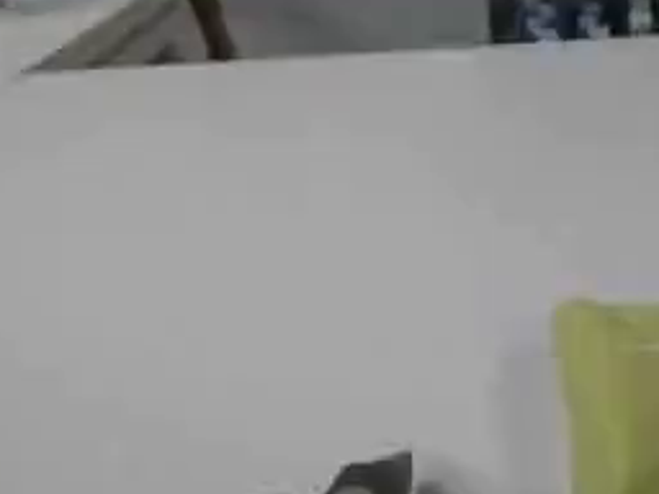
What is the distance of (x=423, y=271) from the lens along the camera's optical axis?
0.334 metres

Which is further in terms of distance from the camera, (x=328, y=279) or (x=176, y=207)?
(x=176, y=207)

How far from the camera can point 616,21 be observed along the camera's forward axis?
49.97 inches

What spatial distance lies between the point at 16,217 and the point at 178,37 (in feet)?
1.793

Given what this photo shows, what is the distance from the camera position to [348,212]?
0.387 metres

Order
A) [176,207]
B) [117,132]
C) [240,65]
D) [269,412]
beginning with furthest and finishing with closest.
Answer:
[240,65]
[117,132]
[176,207]
[269,412]

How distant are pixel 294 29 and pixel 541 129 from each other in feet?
5.170

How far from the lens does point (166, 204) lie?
0.424 metres

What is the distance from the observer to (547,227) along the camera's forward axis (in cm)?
34.7

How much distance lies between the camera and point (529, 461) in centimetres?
23.6

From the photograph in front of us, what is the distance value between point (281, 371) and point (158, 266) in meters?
0.101

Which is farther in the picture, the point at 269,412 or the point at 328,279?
the point at 328,279

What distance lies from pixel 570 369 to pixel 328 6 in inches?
68.22

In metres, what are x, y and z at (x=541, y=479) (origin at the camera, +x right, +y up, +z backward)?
(0.059, -0.065, -0.229)

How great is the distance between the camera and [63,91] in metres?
0.599

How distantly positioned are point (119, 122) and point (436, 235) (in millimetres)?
246

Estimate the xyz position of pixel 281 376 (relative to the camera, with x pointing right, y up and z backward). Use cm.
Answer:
(-1.5, -4.3, -29.3)

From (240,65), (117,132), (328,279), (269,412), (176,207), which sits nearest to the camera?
(269,412)

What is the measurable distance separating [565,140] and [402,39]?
1.528 metres

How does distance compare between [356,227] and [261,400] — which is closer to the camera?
[261,400]

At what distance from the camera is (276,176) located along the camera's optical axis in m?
0.435

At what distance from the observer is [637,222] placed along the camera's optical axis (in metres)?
0.339

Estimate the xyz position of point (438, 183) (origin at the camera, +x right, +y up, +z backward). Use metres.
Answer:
(0.052, 0.030, -0.399)
